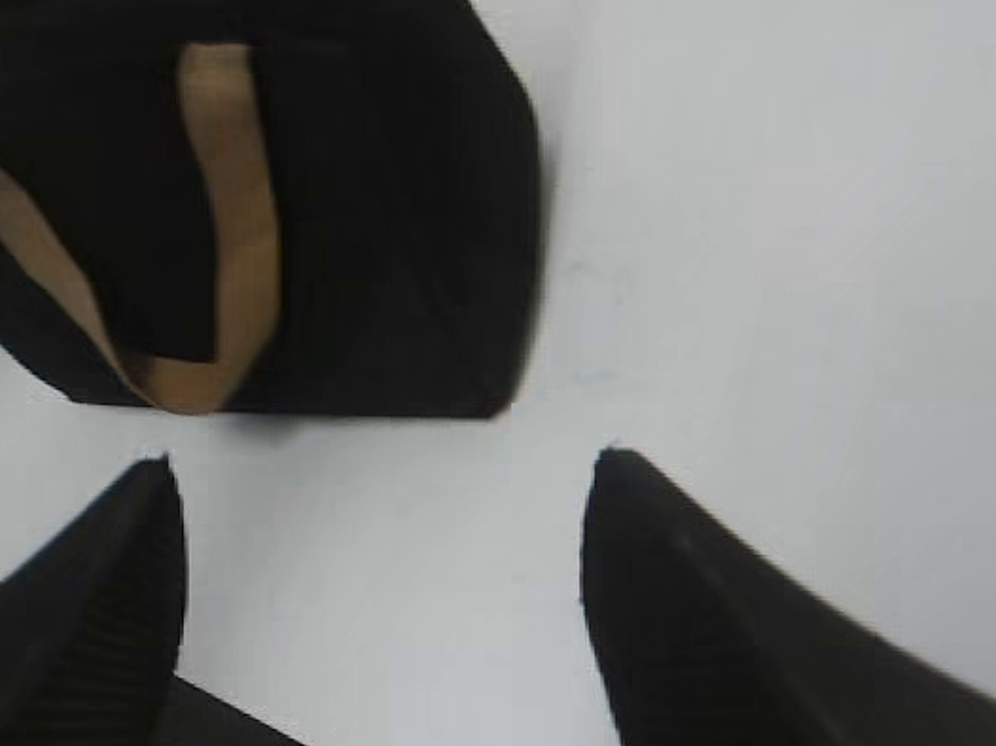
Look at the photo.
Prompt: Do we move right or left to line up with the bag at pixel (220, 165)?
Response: left

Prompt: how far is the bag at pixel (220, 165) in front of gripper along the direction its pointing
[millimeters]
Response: 215 mm

